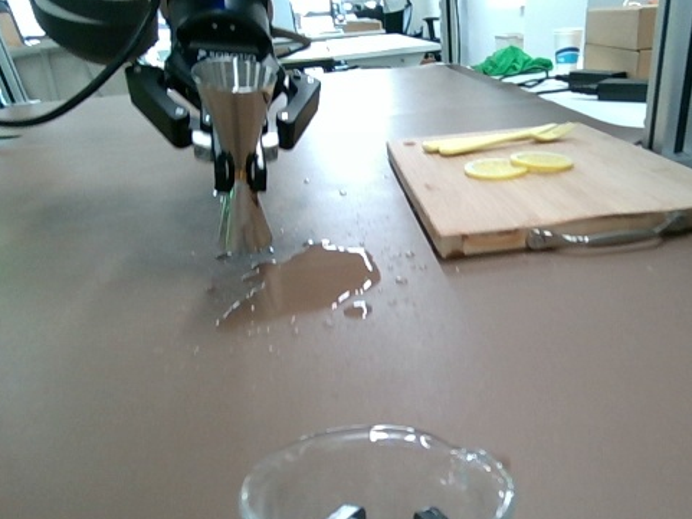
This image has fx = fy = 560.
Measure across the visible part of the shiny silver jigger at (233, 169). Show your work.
Real size ~ 13.9 cm
Edge pixels: (233, 58), (233, 255)
Apparent size = 255 - 58 = 197 px
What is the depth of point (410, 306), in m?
0.327
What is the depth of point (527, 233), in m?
0.381
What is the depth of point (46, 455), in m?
0.232
